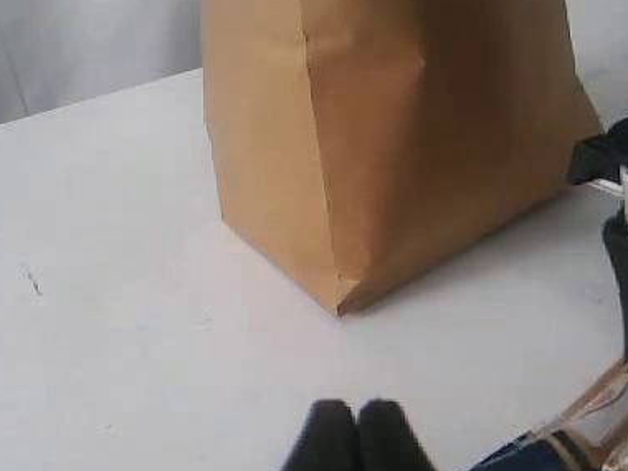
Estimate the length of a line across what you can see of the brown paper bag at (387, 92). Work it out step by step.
Real size ≈ 20.3 cm
Edge pixels: (207, 100), (579, 85)
Size in the image = √((579 - 207)² + (100 - 85)²) = 372 px
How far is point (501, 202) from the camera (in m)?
0.437
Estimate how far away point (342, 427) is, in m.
0.105
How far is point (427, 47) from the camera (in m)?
0.350
